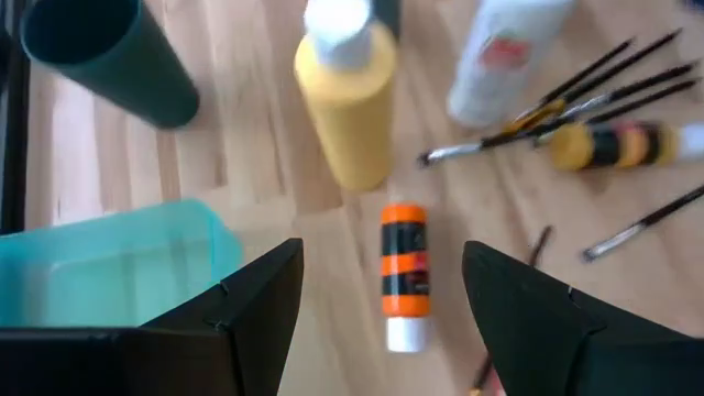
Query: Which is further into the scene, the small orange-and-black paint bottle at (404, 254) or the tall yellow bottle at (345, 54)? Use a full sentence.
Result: Seen from the camera, of the small orange-and-black paint bottle at (404, 254) and the tall yellow bottle at (345, 54) the further one is the small orange-and-black paint bottle.
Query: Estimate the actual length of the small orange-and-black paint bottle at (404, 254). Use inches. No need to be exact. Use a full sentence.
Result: The estimate for the length of the small orange-and-black paint bottle at (404, 254) is 4 in.
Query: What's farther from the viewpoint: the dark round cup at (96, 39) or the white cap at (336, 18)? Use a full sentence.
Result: Of the dark round cup at (96, 39) and the white cap at (336, 18), the camera is farther from the dark round cup.
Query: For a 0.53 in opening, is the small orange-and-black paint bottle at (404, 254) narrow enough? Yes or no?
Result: No.
